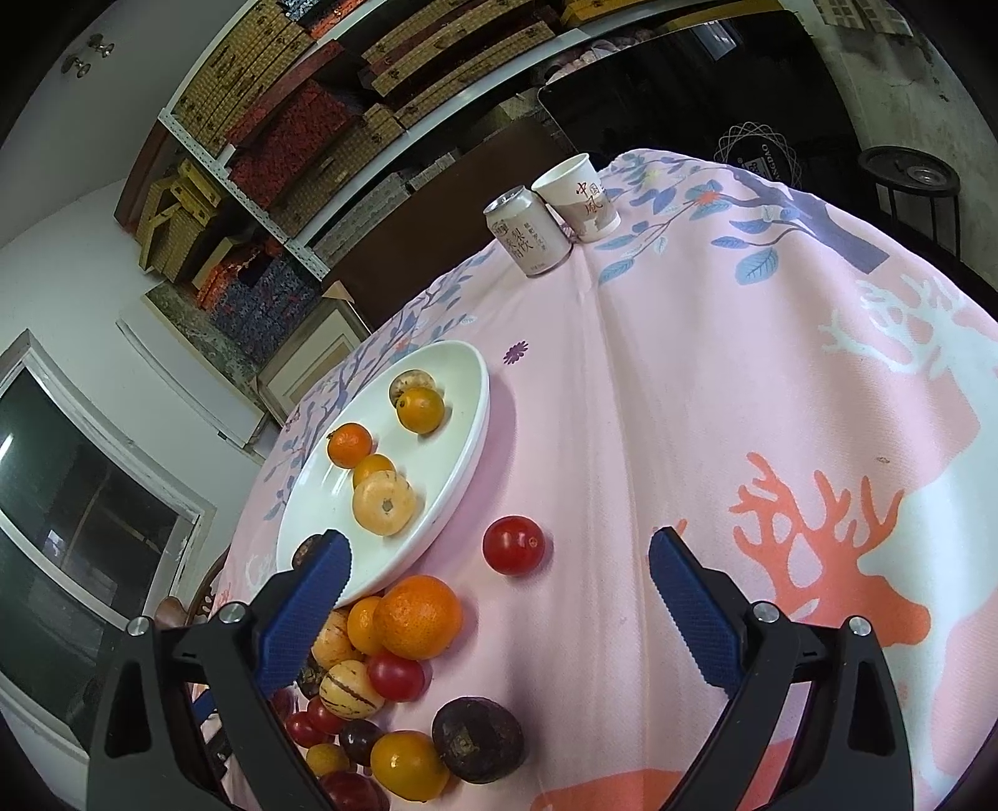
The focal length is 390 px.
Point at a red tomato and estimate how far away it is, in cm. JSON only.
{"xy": [514, 544], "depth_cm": 17.2}
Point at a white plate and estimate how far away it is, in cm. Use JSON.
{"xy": [438, 463], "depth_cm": 27.8}
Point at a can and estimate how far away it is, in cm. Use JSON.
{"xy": [518, 215], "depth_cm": 34.4}
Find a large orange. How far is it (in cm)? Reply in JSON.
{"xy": [417, 617], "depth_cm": 16.0}
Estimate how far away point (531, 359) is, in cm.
29.9
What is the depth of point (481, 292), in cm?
45.7
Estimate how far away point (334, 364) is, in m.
1.30
